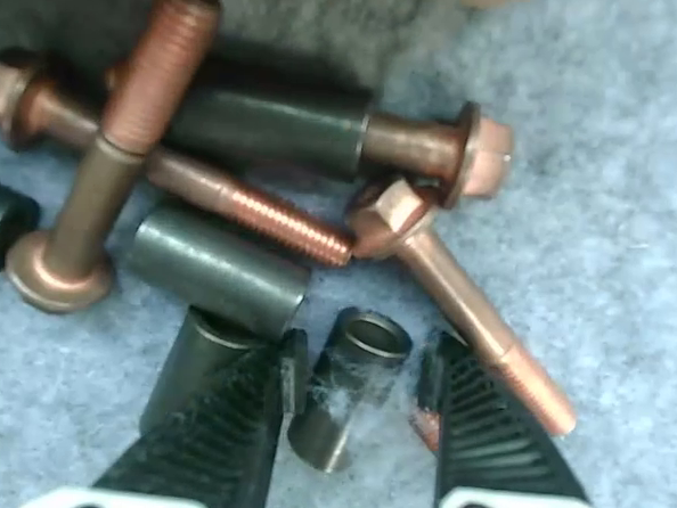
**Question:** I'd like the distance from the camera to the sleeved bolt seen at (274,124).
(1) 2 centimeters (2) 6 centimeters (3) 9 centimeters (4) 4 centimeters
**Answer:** (3)

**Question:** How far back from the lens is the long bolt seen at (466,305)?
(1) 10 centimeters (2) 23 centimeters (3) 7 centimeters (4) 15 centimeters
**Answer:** (1)

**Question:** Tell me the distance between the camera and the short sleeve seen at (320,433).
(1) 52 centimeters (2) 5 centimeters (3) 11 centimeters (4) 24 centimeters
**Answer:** (3)

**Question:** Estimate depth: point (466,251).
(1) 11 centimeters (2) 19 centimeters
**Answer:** (1)

